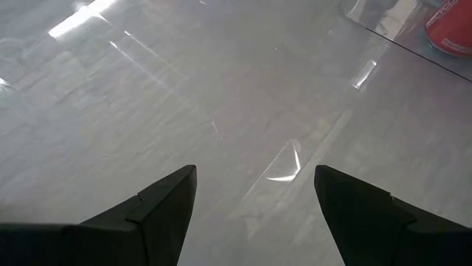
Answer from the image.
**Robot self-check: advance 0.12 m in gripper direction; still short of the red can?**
yep

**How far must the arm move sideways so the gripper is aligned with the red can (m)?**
Something like 0.205 m to the right.

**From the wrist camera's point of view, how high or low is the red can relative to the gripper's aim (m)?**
Looks like 0.080 m up.

